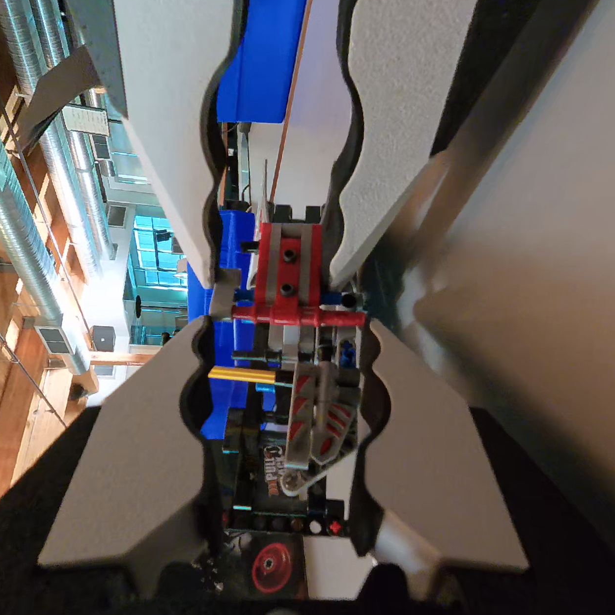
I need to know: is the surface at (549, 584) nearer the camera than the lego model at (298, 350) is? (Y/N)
Y

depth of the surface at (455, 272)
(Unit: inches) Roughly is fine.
Estimated at 5in.

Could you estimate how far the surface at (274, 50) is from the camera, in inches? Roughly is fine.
Somewhere near 16in.

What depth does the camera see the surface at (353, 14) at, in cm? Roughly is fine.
Close to 9cm.

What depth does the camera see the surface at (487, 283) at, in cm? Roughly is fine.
Close to 12cm.

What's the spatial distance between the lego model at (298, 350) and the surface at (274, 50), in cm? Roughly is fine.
It comes to 36cm.

